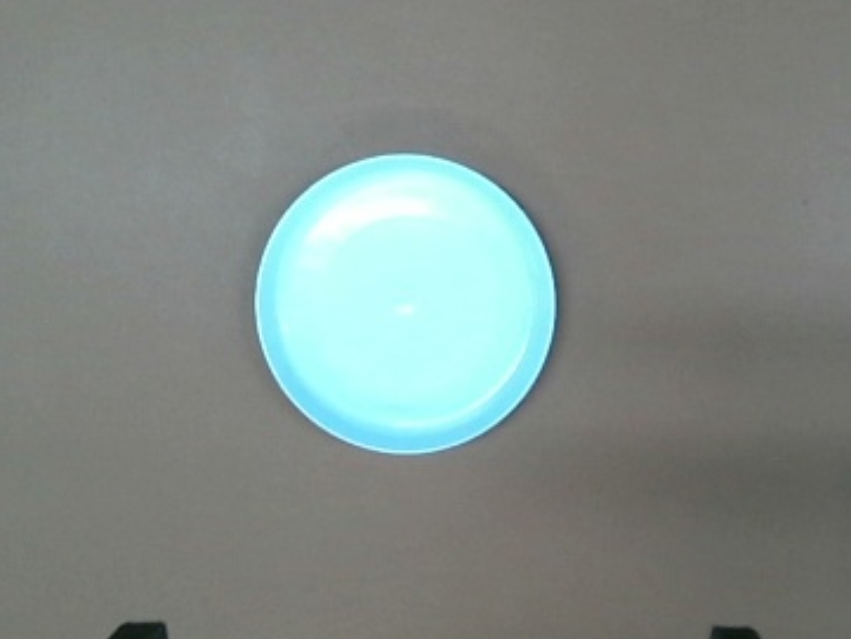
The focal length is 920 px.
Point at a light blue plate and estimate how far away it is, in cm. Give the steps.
Location: (406, 288)
Opposite edges: (299, 198), (511, 409)
Size in pixels = sqrt((511 - 299)^2 + (409 - 198)^2) = 299 px
Real size ≈ 18.5 cm
Depth = focal length * real size / size in pixels = 920 * 18.5 / 299 = 56.9 cm
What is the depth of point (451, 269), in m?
0.574
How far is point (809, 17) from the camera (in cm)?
56.3
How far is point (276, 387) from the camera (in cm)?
59.0
